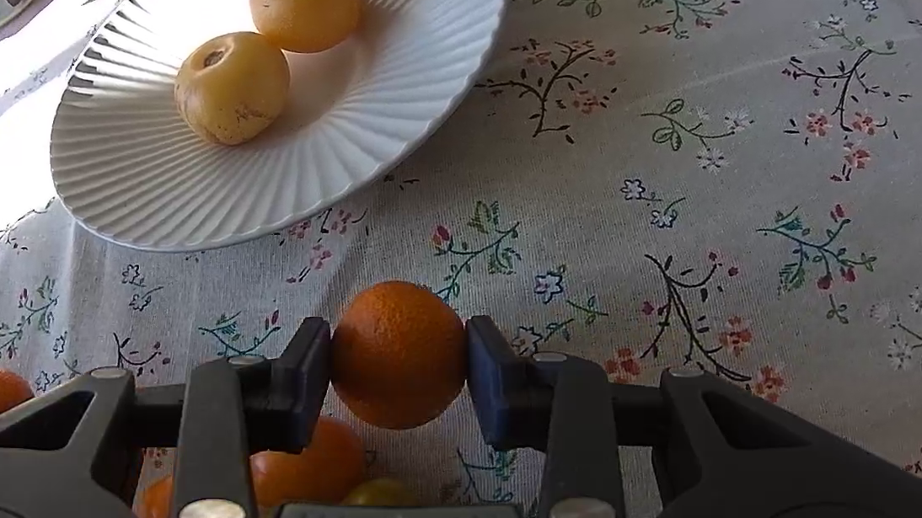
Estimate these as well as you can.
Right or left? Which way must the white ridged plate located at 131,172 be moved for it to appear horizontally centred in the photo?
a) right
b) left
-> a
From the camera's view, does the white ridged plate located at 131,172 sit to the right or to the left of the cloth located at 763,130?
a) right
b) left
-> b
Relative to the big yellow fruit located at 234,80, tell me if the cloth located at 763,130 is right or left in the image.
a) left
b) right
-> b
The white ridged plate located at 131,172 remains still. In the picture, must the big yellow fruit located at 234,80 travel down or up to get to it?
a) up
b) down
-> b
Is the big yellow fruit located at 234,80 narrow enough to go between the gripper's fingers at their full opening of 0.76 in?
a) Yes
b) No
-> b
